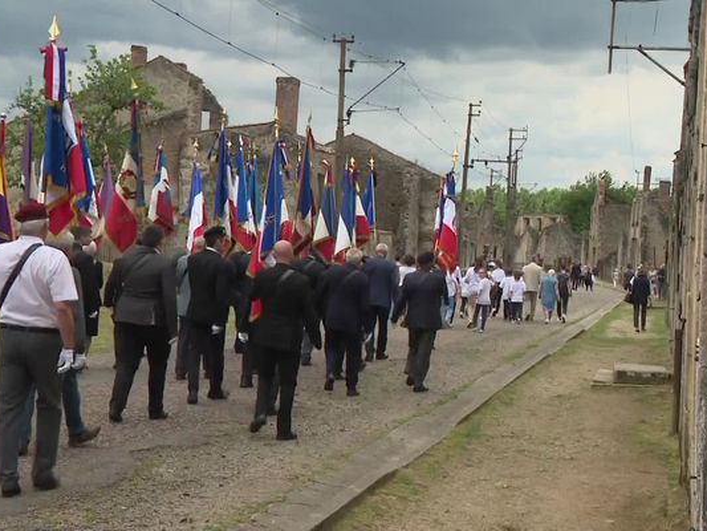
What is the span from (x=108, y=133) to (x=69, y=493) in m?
33.9

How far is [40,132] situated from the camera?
39025mm

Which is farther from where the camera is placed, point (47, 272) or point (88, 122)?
point (88, 122)

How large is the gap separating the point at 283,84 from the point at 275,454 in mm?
44848

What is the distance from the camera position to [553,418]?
12.8 metres

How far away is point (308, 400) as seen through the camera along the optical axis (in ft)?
39.9

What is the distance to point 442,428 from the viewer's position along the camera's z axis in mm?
11235

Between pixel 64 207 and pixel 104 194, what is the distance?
9759 millimetres

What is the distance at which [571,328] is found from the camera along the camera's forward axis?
2701cm

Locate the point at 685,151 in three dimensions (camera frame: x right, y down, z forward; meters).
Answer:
(5.79, -1.98, 17.61)

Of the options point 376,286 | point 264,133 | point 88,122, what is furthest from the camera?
point 264,133

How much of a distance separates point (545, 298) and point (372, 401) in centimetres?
1716

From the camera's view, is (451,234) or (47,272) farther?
(451,234)

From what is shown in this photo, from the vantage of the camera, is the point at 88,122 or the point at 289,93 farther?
the point at 289,93

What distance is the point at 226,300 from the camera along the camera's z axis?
11.5 metres

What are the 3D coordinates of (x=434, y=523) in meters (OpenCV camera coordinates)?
(0.61, 1.95, 7.66)

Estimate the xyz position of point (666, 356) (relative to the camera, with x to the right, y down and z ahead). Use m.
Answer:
(6.41, 1.86, 20.67)

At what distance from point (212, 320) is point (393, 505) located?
4.04m

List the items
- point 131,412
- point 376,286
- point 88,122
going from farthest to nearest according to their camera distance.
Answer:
point 88,122
point 376,286
point 131,412

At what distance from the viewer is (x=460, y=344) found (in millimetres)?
20938

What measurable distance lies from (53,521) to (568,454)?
5939 mm

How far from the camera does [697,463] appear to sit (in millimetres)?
6890

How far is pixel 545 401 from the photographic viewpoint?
14.1 meters
